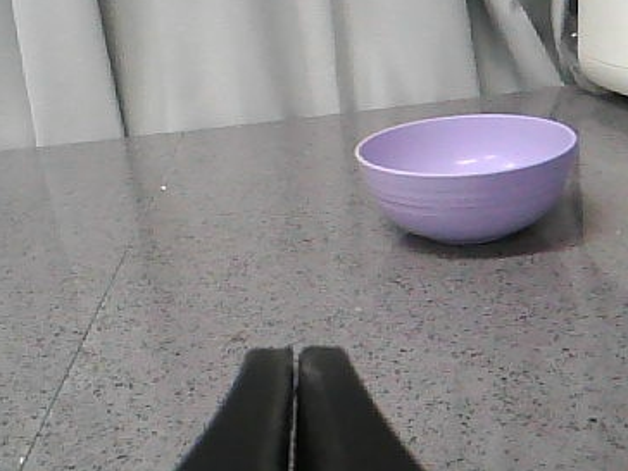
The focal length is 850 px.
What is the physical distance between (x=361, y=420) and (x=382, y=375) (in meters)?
0.32

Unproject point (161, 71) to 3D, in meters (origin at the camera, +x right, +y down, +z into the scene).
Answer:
(-0.155, -0.167, 0.867)

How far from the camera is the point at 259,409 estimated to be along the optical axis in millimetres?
78

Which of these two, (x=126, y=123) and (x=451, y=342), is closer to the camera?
(x=451, y=342)

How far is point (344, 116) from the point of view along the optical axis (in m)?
0.89

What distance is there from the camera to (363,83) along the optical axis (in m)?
0.92

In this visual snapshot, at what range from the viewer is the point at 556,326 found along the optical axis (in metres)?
0.43

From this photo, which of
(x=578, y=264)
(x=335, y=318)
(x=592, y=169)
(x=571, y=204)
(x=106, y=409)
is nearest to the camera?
(x=106, y=409)

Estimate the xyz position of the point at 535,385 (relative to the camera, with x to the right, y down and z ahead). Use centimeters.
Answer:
(9.6, 6.5, 37.9)

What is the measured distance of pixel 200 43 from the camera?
85.4 cm

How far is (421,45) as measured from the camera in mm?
897

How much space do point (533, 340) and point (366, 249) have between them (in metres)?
0.15

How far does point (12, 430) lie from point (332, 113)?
583mm

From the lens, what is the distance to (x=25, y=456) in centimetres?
35.6

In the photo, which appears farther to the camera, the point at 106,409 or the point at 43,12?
the point at 43,12

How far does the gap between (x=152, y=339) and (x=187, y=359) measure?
3.5cm

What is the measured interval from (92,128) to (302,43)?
230mm

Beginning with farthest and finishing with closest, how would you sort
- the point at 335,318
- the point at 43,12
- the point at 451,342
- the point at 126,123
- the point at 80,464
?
the point at 126,123 → the point at 43,12 → the point at 335,318 → the point at 451,342 → the point at 80,464

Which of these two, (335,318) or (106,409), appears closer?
(106,409)

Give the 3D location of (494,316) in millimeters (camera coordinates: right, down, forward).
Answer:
(91, 41, 443)

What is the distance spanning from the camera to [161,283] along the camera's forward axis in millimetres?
511

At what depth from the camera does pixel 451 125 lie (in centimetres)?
59.1

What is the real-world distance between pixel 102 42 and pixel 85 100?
0.202ft
